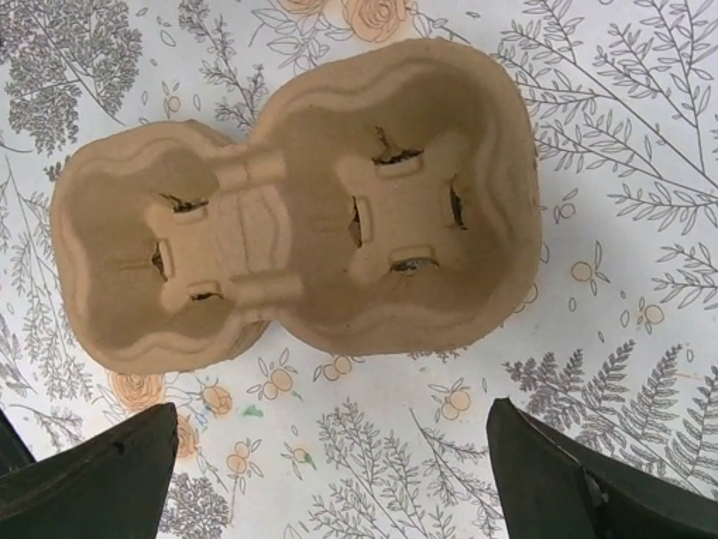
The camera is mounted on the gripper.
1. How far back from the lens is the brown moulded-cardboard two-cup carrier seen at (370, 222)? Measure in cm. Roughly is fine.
Around 24 centimeters
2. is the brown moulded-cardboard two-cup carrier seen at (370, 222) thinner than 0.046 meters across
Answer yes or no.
No
